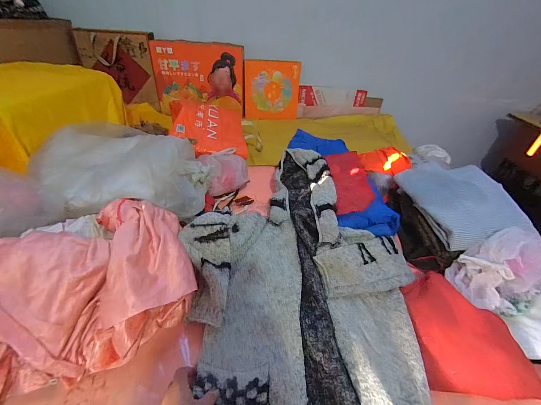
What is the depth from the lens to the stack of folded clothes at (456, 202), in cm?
68.0
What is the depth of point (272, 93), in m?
1.39
